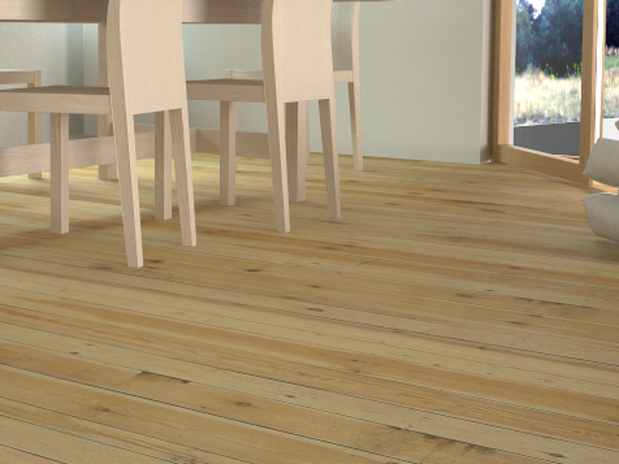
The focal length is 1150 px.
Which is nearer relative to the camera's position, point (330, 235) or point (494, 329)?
point (494, 329)

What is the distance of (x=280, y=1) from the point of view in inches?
134

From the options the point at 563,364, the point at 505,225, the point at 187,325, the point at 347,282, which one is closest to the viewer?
the point at 563,364

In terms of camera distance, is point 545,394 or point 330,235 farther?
point 330,235

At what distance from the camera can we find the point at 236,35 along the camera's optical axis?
591 centimetres

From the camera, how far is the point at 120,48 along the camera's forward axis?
2.85 meters

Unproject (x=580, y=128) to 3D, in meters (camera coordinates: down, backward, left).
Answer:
(-0.41, -4.56, -1.06)

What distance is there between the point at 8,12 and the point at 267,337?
119 cm

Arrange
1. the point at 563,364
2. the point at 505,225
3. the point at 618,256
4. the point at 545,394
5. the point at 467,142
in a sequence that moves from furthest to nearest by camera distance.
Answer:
the point at 467,142
the point at 505,225
the point at 618,256
the point at 563,364
the point at 545,394

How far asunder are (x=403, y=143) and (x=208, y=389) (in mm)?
3656

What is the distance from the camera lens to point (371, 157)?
5.54 metres

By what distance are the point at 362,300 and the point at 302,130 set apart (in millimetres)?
1535

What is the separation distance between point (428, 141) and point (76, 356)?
11.5ft

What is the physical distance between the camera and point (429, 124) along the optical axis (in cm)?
543

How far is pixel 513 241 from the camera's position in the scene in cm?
340

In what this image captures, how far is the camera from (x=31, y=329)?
7.64 ft

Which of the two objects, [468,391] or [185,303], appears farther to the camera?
[185,303]

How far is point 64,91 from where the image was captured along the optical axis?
119 inches

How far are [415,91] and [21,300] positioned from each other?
320 centimetres

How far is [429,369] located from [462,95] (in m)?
3.36

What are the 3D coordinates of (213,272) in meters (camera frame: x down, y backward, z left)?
(0.10, -2.90, 0.24)

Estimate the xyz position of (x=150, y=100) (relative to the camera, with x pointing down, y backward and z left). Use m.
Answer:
(-0.34, -3.00, 0.42)

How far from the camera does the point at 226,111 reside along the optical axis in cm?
393
